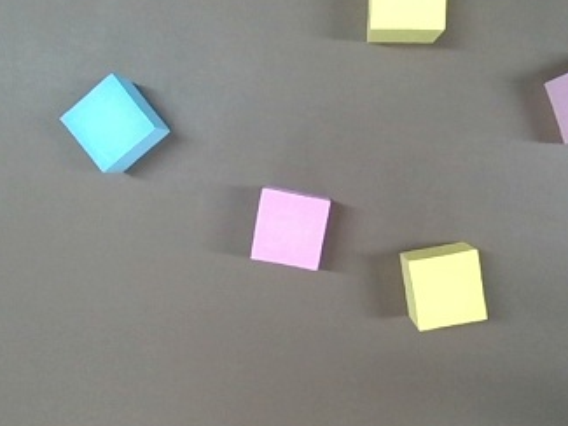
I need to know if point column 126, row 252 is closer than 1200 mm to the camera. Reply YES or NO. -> YES
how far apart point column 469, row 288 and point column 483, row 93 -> I get 182 mm.
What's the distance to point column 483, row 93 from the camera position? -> Somewhere near 626 mm.
